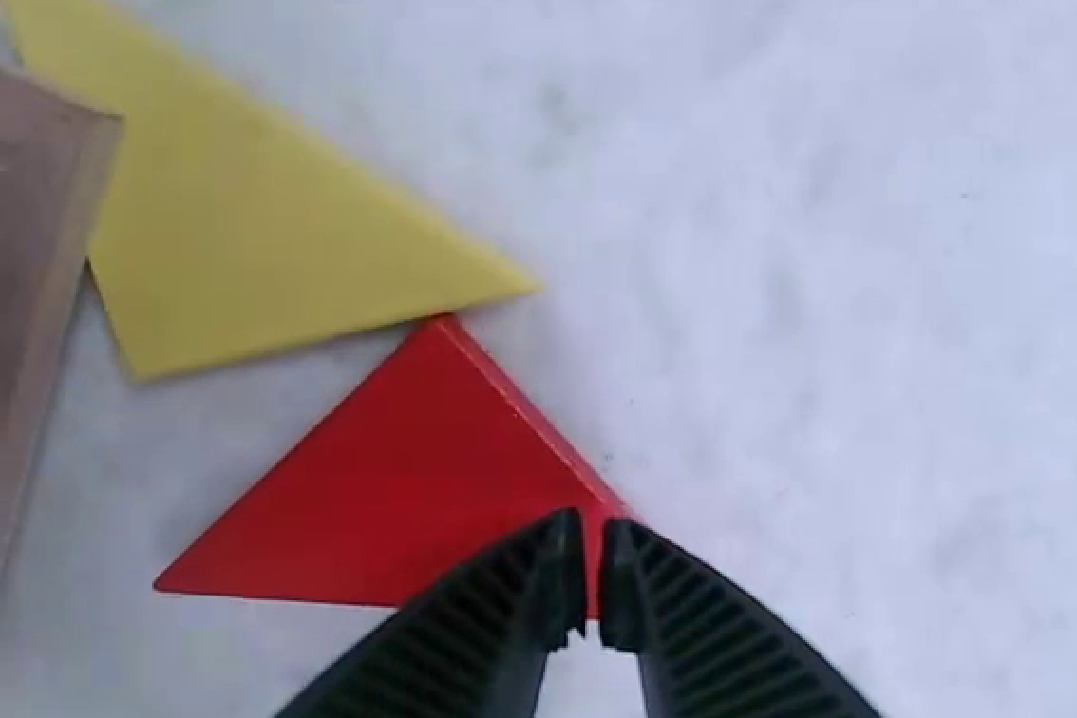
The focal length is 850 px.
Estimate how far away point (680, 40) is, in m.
0.13
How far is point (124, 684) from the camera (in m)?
0.16
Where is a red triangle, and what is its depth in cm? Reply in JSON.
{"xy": [437, 460], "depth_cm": 13.9}
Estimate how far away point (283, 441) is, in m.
0.15
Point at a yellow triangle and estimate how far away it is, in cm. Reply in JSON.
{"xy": [247, 242], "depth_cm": 13.4}
